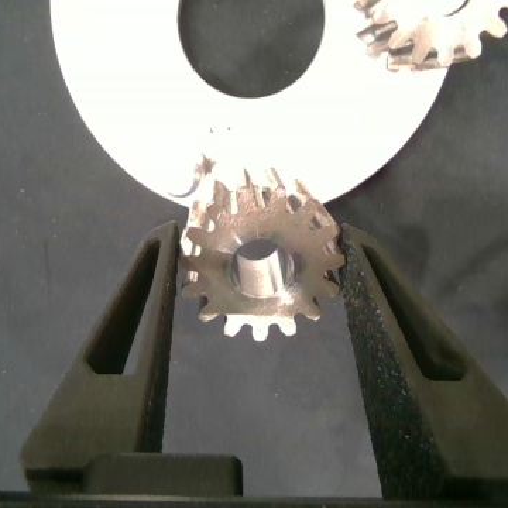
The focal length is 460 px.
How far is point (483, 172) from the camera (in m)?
0.17
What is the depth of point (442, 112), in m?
0.17
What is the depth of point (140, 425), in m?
0.07
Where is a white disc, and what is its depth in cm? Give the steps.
Position in the image: (326, 129)
Endpoints: (74, 103), (432, 103)
Span in pixels = 432 − 74 = 358 px
Actual span ≈ 12.8 cm
Distance = focal length × actual span / span in pixels = 460 × 12.8 / 358 = 16.4 cm
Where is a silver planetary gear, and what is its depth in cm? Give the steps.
Position in the image: (295, 258)
Endpoints: (186, 270), (335, 241)
Span in pixels = √((335 − 186)² + (270 − 241)²) = 152 px
Actual span ≈ 3.8 cm
Distance = focal length × actual span / span in pixels = 460 × 3.8 / 152 = 11.5 cm
